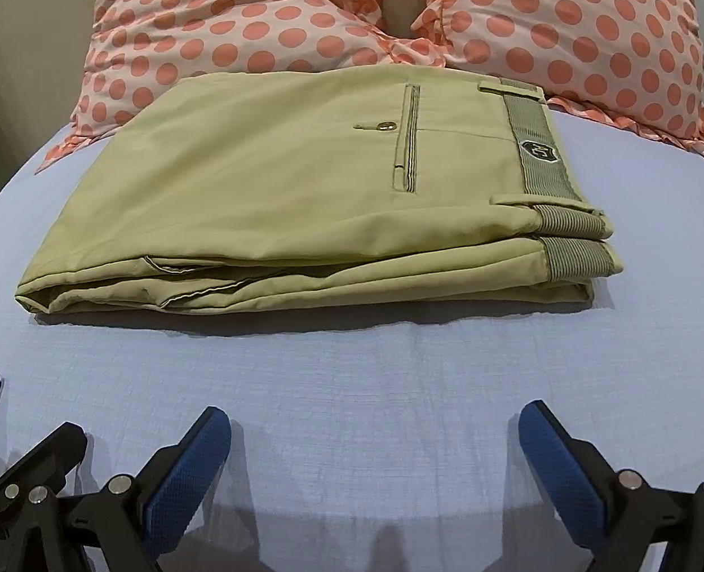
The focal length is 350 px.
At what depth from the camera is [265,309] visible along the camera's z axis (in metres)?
0.125

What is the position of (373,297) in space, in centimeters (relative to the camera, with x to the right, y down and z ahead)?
(0.8, 0.4, 12.5)

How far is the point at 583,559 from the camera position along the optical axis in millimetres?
68

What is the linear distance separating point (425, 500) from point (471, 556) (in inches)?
0.98

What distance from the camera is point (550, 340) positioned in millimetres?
121

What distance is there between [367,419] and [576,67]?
0.363 m

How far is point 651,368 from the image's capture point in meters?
0.107

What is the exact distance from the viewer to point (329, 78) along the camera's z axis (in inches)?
8.58

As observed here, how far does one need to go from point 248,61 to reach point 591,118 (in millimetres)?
352

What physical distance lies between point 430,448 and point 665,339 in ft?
0.422

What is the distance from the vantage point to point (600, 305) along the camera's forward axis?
0.129m

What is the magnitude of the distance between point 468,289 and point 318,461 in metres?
0.079

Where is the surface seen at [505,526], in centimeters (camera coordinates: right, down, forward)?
(4.7, 7.5, 8.2)

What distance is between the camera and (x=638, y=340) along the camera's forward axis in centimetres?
11.6

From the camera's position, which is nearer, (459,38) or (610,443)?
(610,443)

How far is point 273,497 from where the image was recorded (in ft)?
0.307

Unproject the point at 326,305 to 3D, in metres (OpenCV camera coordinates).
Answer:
(-0.009, 0.007, 0.126)

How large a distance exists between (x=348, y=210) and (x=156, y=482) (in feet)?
0.387

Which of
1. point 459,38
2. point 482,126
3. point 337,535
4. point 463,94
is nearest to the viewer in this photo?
point 337,535

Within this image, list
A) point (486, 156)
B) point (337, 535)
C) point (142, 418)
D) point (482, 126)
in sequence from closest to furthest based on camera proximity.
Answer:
point (337, 535), point (142, 418), point (486, 156), point (482, 126)

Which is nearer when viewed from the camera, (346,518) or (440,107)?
(346,518)

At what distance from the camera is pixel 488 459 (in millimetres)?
97

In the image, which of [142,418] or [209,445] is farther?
[142,418]
